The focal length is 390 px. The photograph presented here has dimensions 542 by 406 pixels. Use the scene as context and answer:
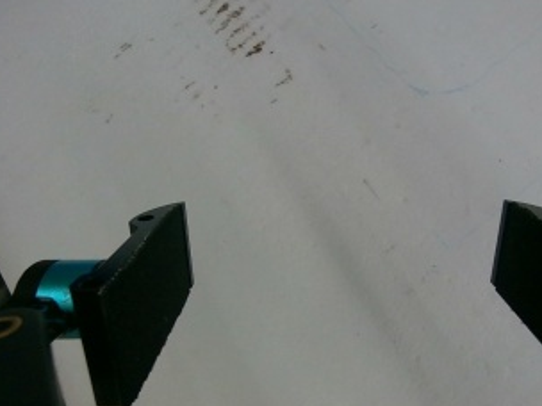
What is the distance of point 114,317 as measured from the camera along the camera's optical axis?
0.067 m

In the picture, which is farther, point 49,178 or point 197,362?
point 49,178

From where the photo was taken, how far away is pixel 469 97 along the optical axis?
0.241 meters

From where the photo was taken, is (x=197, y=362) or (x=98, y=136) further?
(x=98, y=136)

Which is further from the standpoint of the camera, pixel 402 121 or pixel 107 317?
pixel 402 121

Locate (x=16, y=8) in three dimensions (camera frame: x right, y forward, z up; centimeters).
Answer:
(-21.0, 33.5, 16.3)

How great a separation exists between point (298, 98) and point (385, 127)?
0.205ft

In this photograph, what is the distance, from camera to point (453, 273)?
223 mm

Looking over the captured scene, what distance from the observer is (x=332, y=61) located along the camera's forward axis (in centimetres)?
26.6

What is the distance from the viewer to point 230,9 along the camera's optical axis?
29.1 centimetres

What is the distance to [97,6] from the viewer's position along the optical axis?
1.044 feet

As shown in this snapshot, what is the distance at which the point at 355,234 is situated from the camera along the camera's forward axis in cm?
23.9

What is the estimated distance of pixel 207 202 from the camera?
264mm

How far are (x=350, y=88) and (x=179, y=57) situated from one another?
12.9 cm

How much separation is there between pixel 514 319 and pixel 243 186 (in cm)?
18.3

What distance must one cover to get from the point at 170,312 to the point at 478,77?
0.802ft

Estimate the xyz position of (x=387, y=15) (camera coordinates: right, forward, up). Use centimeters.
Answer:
(8.2, 26.4, 13.2)

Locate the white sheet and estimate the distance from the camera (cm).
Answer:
(325,120), 25.8 cm
